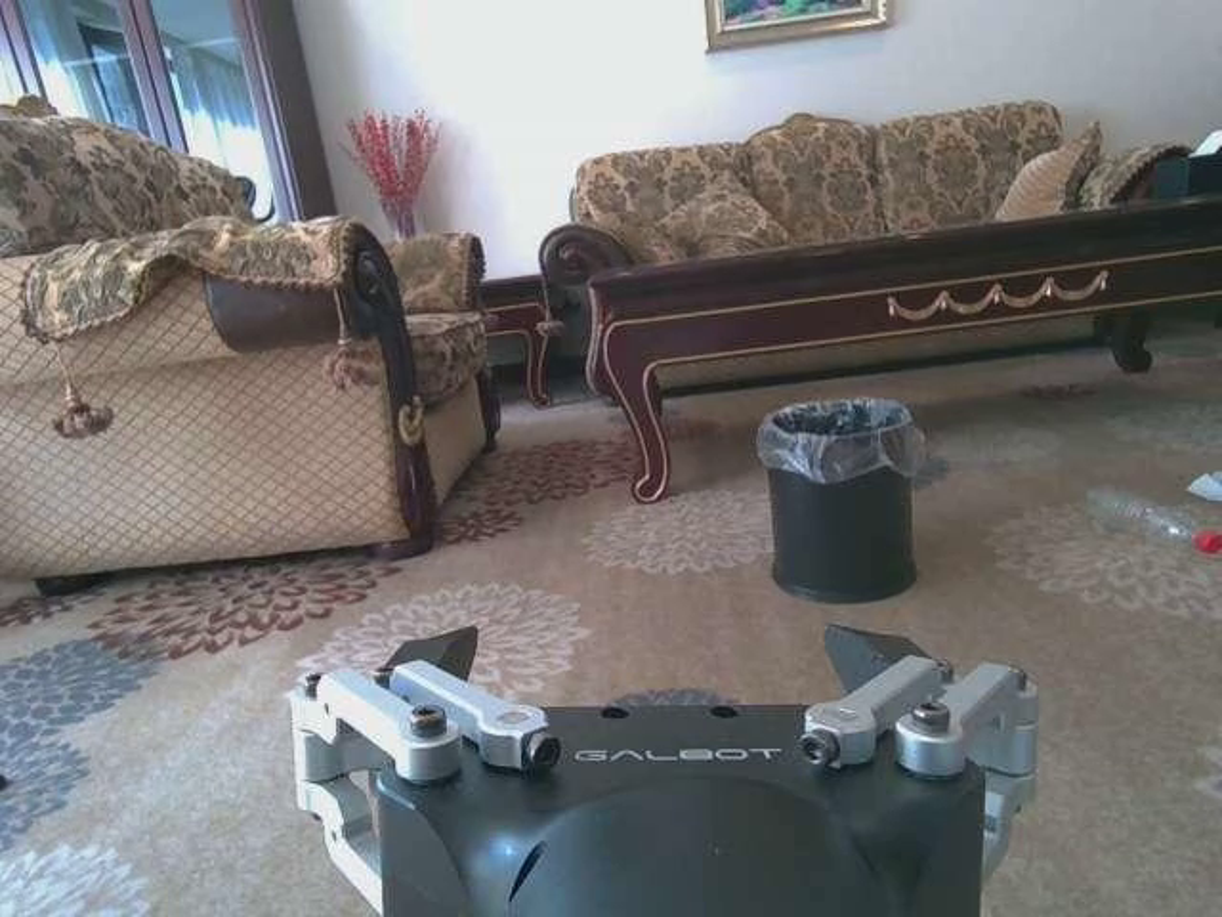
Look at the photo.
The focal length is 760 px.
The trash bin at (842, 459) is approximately 0.200 m in width.
